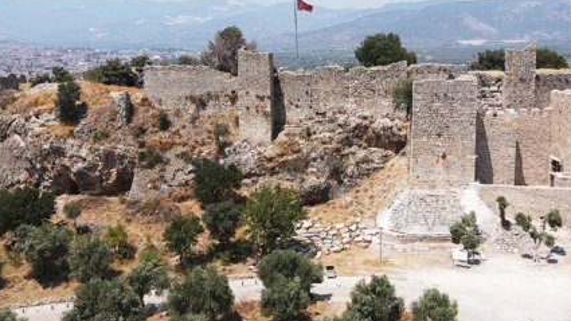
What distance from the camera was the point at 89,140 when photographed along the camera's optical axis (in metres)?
47.3

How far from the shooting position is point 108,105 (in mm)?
48847

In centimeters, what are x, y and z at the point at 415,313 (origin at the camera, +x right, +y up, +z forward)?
(545, -638, 2777)

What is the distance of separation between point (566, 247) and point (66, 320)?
83.0 feet

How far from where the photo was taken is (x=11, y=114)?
50.8 meters

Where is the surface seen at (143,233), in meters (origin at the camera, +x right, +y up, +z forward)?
(-9.03, -4.60, 42.99)

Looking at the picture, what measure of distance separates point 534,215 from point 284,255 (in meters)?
14.2

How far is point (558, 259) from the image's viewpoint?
33657mm

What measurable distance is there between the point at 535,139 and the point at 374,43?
17326 mm

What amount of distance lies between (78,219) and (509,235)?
27929 mm

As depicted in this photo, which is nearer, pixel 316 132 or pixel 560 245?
pixel 560 245

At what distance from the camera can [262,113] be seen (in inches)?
1767

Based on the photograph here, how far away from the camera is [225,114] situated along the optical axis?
4716cm

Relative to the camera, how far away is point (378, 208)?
40.7m

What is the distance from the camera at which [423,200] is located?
3820 centimetres

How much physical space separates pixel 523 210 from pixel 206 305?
1824 cm

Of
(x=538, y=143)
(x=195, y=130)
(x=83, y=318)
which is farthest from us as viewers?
(x=195, y=130)

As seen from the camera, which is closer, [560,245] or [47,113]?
[560,245]

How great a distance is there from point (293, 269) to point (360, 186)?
11.6 meters

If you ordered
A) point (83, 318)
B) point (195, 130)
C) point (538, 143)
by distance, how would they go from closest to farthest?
point (83, 318) → point (538, 143) → point (195, 130)

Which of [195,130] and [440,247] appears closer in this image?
[440,247]

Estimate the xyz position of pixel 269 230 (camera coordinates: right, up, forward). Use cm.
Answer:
(-88, -388, 3735)

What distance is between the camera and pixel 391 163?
42.8 m
